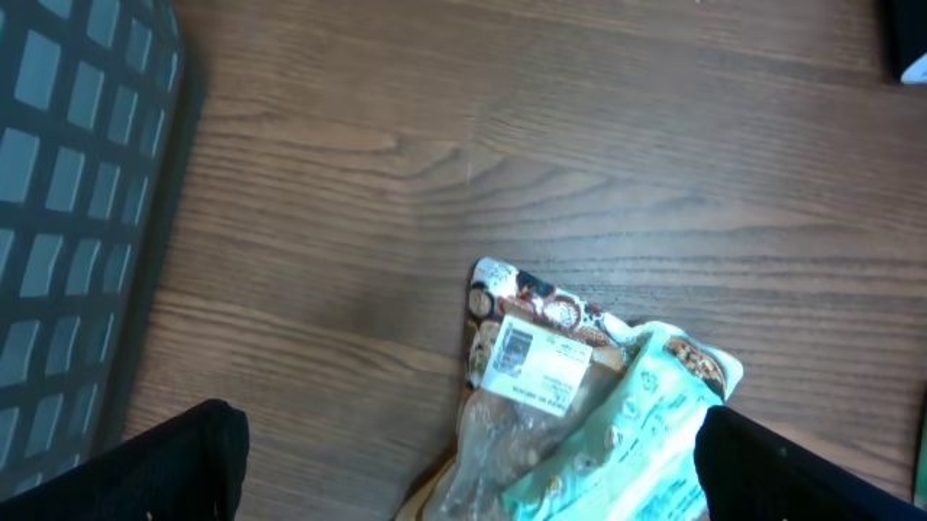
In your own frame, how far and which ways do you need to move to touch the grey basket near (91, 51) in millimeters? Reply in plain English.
About 152 millimeters to the left, 66 millimeters up and 136 millimeters forward.
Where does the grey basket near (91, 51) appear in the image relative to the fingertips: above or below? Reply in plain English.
The grey basket near (91, 51) appears above the fingertips in the image.
